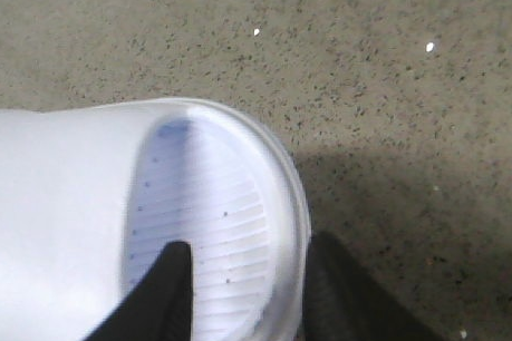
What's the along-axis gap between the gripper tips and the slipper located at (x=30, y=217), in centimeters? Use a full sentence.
The forward offset of the slipper located at (x=30, y=217) from the gripper's fingertips along the gripper's axis is 4.7 centimeters.
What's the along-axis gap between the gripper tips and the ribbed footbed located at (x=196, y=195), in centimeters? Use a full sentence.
The forward offset of the ribbed footbed located at (x=196, y=195) from the gripper's fingertips along the gripper's axis is 6.4 centimeters.
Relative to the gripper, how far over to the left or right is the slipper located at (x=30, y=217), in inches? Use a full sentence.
The lateral shift required before the jaws line up with the slipper located at (x=30, y=217) is 2.6 inches left.
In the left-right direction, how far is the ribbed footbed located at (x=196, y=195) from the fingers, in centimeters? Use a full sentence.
The horizontal offset in the image from the tool tip to the ribbed footbed located at (x=196, y=195) is 1.7 centimeters left.
